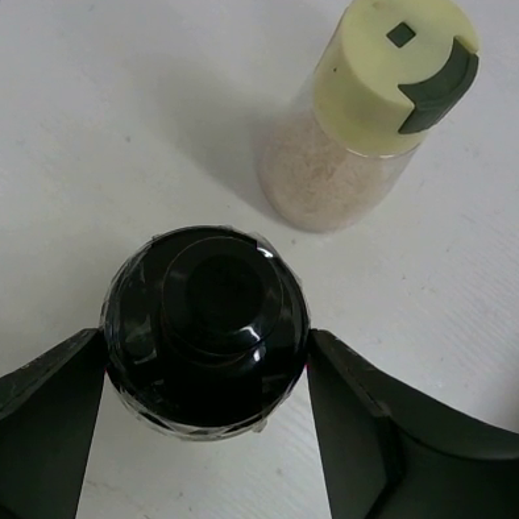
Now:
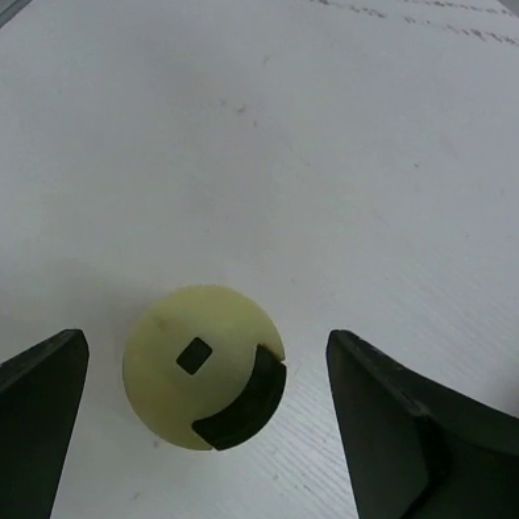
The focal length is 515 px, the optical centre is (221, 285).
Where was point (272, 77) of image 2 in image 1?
out of view
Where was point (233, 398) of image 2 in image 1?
[432, 78]
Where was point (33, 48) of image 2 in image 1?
out of view
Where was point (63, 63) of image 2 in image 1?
out of view
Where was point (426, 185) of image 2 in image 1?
out of view
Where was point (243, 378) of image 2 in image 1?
[439, 64]
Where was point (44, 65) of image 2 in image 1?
out of view
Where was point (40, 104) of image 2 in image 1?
out of view
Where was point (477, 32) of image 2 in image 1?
out of view
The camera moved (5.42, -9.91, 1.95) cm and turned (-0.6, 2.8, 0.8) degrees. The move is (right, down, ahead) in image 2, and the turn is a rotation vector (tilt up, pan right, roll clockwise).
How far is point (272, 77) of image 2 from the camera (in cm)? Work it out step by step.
Same point in image 1: out of view, so can't triangulate
Estimated depth ≈ 28.8 cm
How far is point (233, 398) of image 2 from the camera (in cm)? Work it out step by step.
Same point in image 1: (432, 78)
Lens distortion: small
Corrected for the turn = (432, 78) rotated by (0.6, -2.8, -0.8) degrees = (401, 73)
Parallax in y = 73 - 398 = -325 px
Pixels from centre = 73 - 285 = -212 px
Depth = (focal length * move down - pixels from centre * move ahead) / parallax = (515 * (-9.91) - (-212) * 1.95) / (-325) = (-5103.65 - (-413.4)) / (-325) = -4690.25 / (-325) = 14.4 cm
